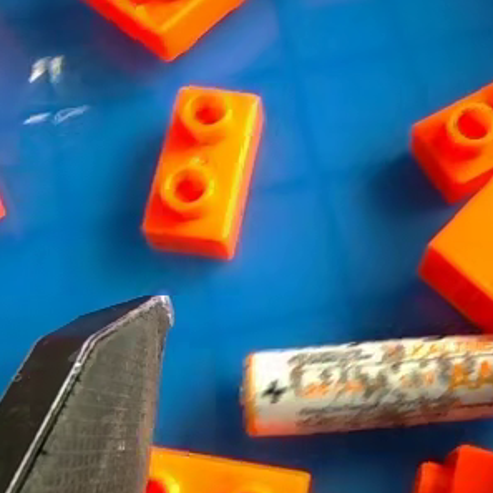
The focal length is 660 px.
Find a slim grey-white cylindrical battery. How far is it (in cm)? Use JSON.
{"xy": [457, 377], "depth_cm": 10.0}
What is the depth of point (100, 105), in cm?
13.1
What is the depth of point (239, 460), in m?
0.11
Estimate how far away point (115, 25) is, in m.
0.14
